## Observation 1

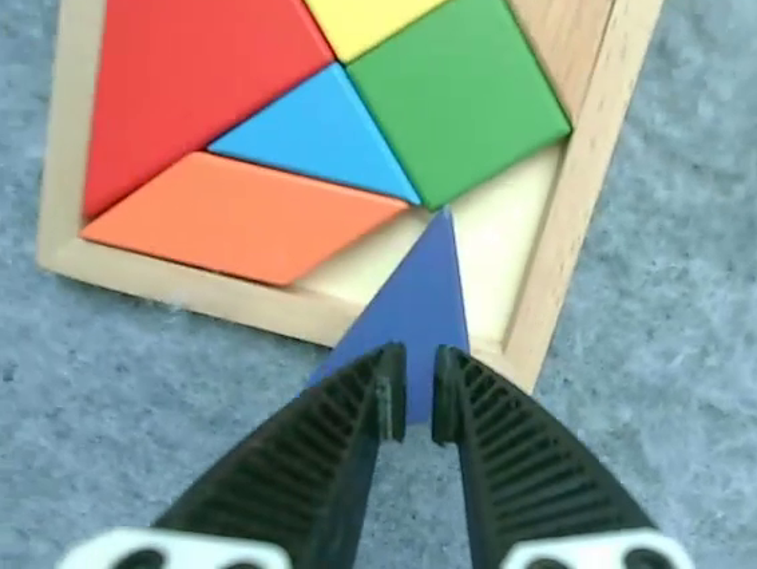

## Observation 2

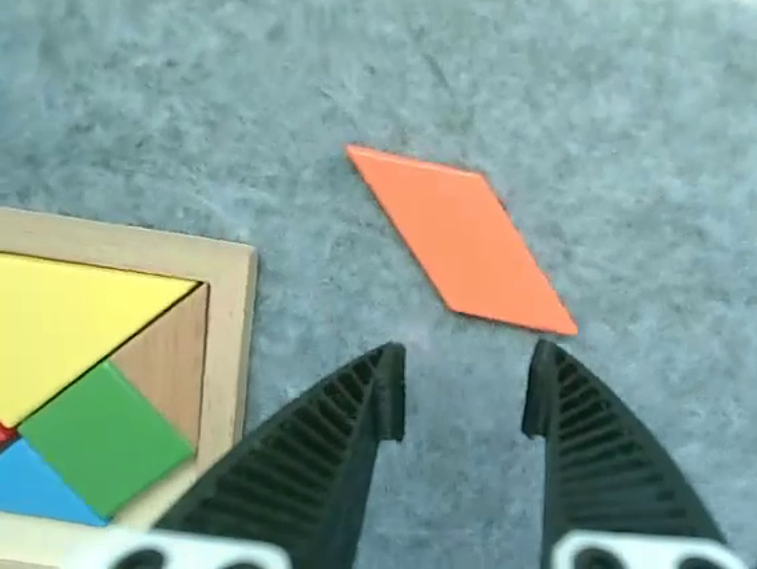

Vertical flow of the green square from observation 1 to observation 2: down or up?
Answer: down
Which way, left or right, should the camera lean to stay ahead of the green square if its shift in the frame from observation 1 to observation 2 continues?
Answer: left
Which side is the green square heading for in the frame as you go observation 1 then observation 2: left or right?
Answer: left
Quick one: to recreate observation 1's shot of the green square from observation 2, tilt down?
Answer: yes
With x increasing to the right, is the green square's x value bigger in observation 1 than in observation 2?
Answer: yes
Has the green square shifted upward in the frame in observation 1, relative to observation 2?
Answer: yes
